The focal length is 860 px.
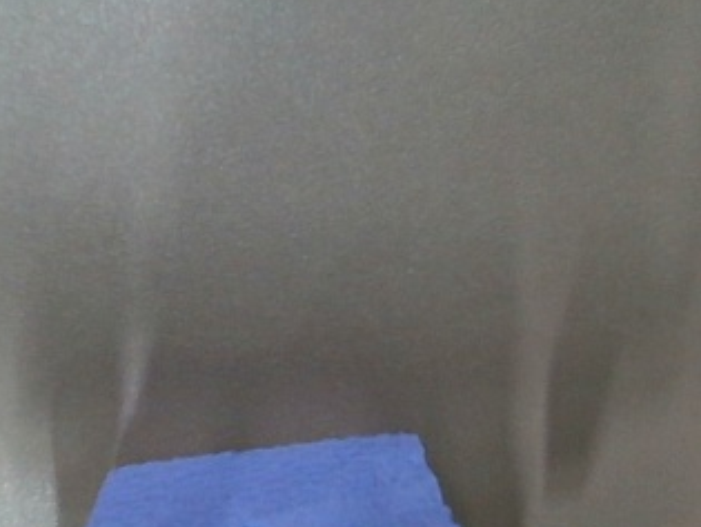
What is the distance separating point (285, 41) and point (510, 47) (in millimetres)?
41

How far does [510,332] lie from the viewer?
0.541ft

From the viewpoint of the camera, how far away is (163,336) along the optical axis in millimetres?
159

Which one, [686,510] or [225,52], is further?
[686,510]

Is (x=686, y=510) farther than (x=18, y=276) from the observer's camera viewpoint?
Yes

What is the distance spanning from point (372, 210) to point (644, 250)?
5.3 cm

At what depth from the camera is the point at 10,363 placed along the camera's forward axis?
0.16 meters

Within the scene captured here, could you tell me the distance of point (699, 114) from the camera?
0.529ft

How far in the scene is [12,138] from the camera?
15.0 cm

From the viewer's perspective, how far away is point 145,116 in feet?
0.50

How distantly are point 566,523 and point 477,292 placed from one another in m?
0.05

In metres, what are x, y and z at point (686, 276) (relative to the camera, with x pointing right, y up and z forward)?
(0.065, -0.003, 0.166)

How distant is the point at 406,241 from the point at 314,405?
0.117 ft

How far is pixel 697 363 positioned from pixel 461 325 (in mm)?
48

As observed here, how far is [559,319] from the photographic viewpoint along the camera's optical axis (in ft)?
0.54

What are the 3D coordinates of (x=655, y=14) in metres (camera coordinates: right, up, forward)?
(0.056, 0.046, 0.157)

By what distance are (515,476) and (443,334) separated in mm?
33

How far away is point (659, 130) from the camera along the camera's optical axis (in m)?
0.16

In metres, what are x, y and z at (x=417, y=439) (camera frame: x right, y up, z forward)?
(0.013, -0.033, 0.163)

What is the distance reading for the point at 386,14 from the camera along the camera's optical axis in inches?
6.02
